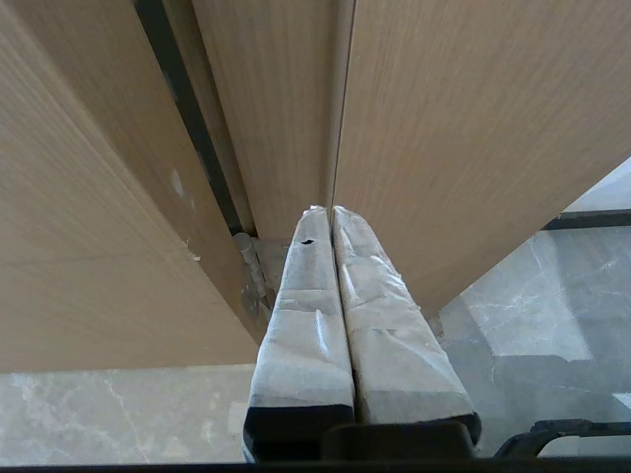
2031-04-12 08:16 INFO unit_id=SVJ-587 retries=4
At what distance from the camera does point (302, 42) appear? Round it.
~7 in.
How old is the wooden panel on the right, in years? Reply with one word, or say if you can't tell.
Unknown
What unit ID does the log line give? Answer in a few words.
SVJ-587
how much farther is point (157, 322) compared to the brown wooden door @ (462, 132)
Round it.
~5 in.
Guess how far point (119, 93) is from the lens. Round it.
~5 in.
For this image, determine the depth of point (525, 91). Round it.
~8 in.
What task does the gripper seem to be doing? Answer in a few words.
Possibly opening or closing a door
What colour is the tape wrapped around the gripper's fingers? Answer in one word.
White
